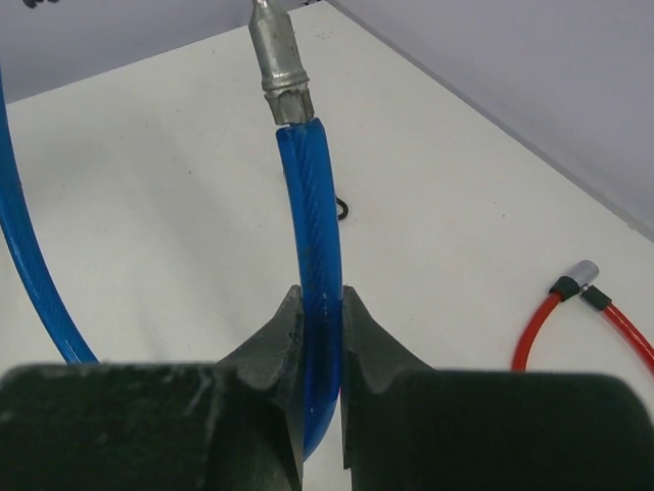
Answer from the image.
Query: Depth of point (61,136) from the viewer in centimeters? No need to be exact.
Result: 57
Query: Quick one: depth of point (304,244) in centimeters? No need to be exact.
Result: 11
Query: Is point (305,220) in front of point (540,203), as seen from the camera?
Result: yes
Query: Looking at this photo, what's the depth of point (257,311) in centimeters? No need to be exact.
Result: 43
Query: Checking: how far is point (304,244) from point (257,311) in centimeters? No need to be exact.
Result: 34
Query: How far away does point (242,319) sit from the point where this was shot in centimeters? No need to be exact.
Result: 43
